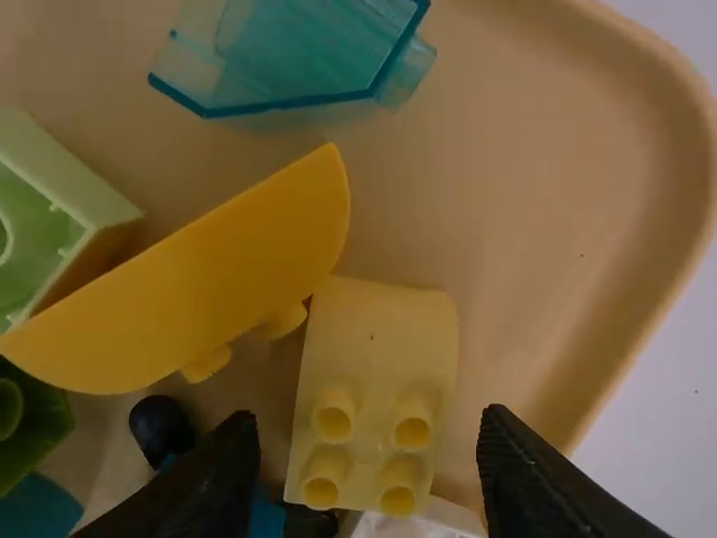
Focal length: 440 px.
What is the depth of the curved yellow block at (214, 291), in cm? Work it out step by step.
True size ≈ 5.9 cm
Endpoints: (54, 386), (349, 213)
Apparent size = √((349 - 54)² + (386 - 213)²) = 342 px
Distance from the camera = focal length × true size / apparent size = 440 × 5.9 / 342 = 7.6 cm
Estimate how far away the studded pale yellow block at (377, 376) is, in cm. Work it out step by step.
True size ≈ 5.0 cm
Endpoints: (358, 510), (391, 285)
Apparent size = √((391 - 358)² + (510 - 285)²) = 227 px
Distance from the camera = focal length × true size / apparent size = 440 × 5.0 / 227 = 9.7 cm
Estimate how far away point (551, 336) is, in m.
0.109
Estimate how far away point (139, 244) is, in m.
0.101
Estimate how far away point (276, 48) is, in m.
0.066
